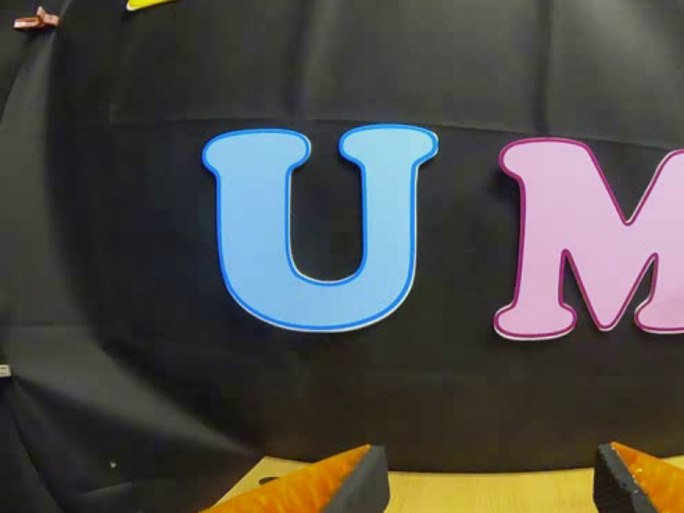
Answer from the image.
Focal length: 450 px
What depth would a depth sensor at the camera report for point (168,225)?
58.4 centimeters
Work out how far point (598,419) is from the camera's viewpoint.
53.6 centimeters
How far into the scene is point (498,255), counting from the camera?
51.9 centimeters
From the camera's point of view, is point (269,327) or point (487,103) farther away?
Point (269,327)
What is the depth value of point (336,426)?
61.6 centimeters
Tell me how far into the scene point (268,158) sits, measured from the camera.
54.7 centimeters
